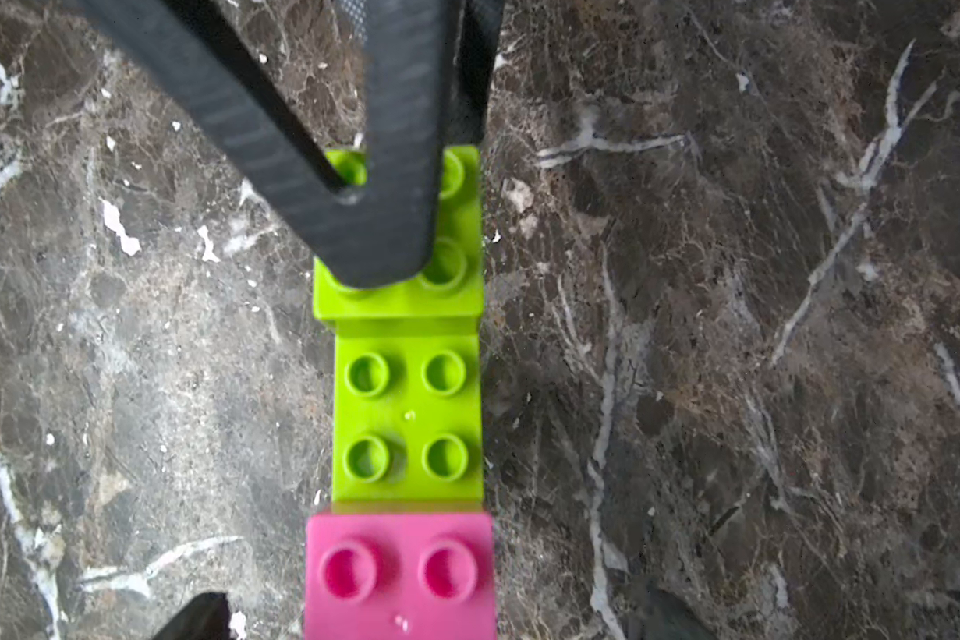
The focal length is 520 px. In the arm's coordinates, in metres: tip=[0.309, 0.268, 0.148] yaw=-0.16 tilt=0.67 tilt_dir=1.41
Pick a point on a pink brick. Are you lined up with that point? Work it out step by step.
Pink brick: pixel (400, 597)
Spot straight below the gripper: (431, 612)
Gap right in the picture ≈ -0.005 m
Gap up in the picture ≈ 0.005 m
Picture right, in the arm's axes = (cos(yaw), sin(yaw)) = (cos(-0.16), sin(-0.16)) = (0.987, -0.159)
Picture up, in the arm's axes = (-sin(yaw), cos(yaw)) = (0.159, 0.987)
Move = gap right × picture right + gap up × picture up = -0.005 × (0.987, -0.159) + 0.005 × (0.159, 0.987) = (-0.004, 0.006) m
Goal = tip + move = (0.309, 0.268) + (-0.004, 0.006) = (0.305, 0.274) m
Distance to move = √((-0.004)² + 0.006²) = 0.007 m
Lined up (within 0.02 m)? 0.007 < 0.02, so yes
